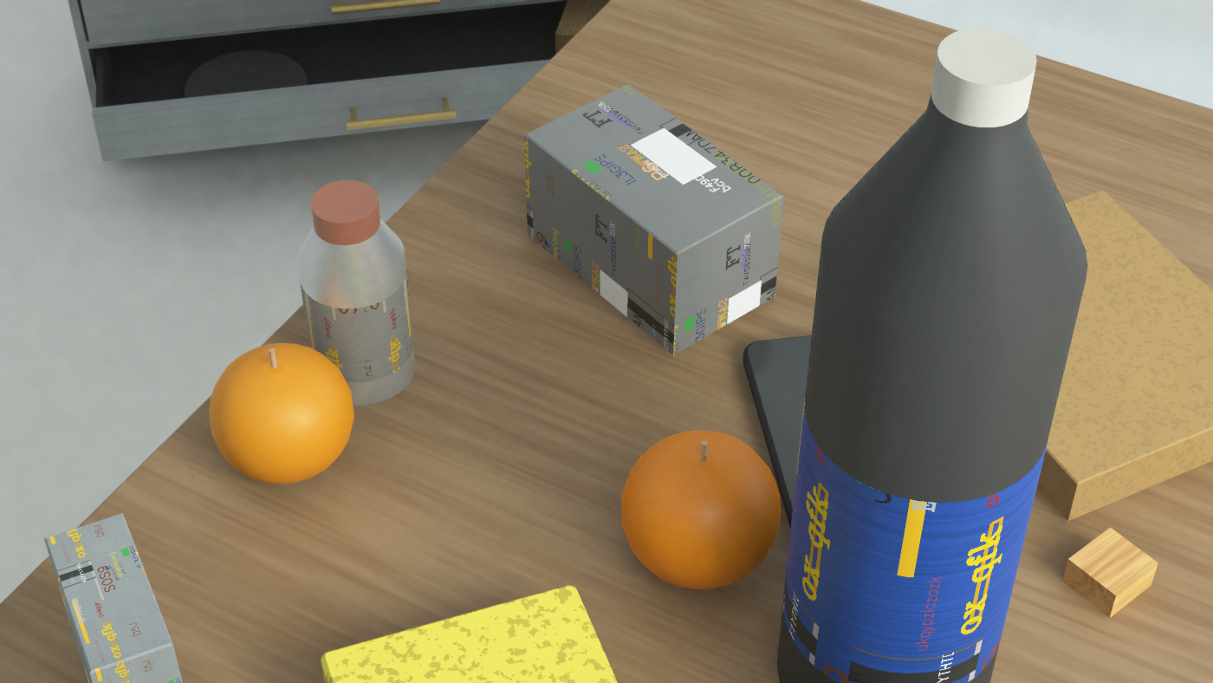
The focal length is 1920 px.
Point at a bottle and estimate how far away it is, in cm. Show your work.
Position in the image: (357, 292)
Edges: (302, 298), (407, 285)
Size in pixels = sqrt((407 - 302)^2 + (298 - 285)^2) = 106 px
Actual size ≈ 4.8 cm
Depth = focal length * actual size / size in pixels = 1920 * 4.8 / 106 = 86.9 cm
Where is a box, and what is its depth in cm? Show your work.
Position in the image: (652, 217)
Edges: (545, 124), (762, 304)
Size in pixels = sqrt((762 - 545)^2 + (304 - 124)^2) = 282 px
Actual size ≈ 14.1 cm
Depth = focal length * actual size / size in pixels = 1920 * 14.1 / 282 = 96.0 cm
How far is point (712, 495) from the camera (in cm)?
79.1
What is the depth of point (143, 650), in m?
0.70
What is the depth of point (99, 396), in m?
2.20
